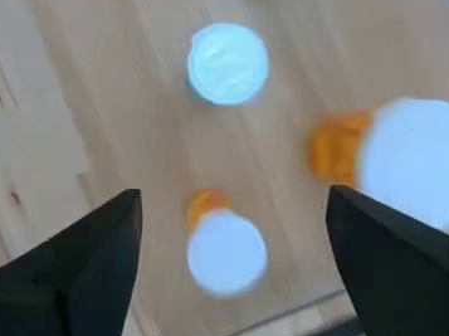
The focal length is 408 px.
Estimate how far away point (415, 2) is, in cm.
19.4
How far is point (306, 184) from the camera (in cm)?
19.5
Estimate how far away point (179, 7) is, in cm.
18.6
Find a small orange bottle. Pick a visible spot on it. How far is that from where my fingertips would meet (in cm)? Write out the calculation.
Where the fingertips would meet: at (237, 204), depth: about 10.9 cm
Small orange bottle: at (224, 247), depth: about 13.3 cm
Ahead = object depth - fingertip depth = 13.3 - 10.9 = 2.4 cm
Right of the fingertips: about -0.2 cm
Down from the fingertips: about 1.8 cm
Distance = sqrt(ahead^2 + right^2 + down^2) = sqrt(2.4^2 + (-0.2)^2 + 1.8^2) = 3.0 cm
